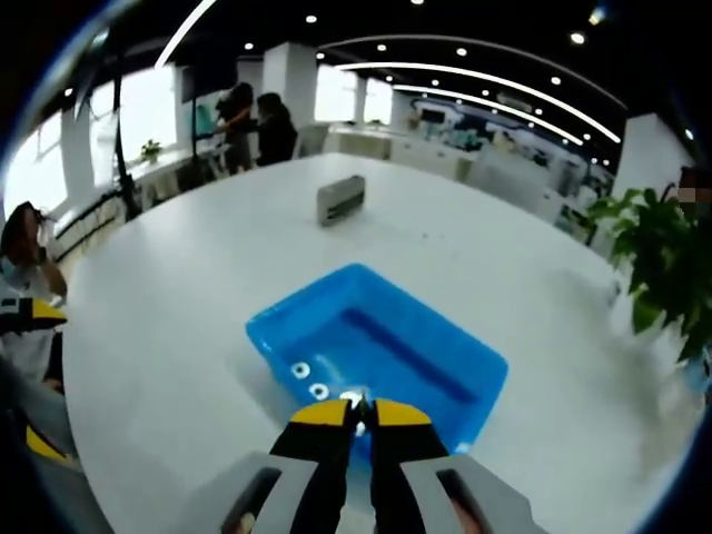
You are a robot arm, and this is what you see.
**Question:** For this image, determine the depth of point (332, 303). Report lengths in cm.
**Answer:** 22.7 cm

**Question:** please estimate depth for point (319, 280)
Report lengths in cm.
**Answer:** 20.6 cm

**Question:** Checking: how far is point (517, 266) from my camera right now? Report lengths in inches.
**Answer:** 14.5 in

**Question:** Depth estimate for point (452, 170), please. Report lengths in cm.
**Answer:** 202.5 cm

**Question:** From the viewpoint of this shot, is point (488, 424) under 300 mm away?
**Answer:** Yes

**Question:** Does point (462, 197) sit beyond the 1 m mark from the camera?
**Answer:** No

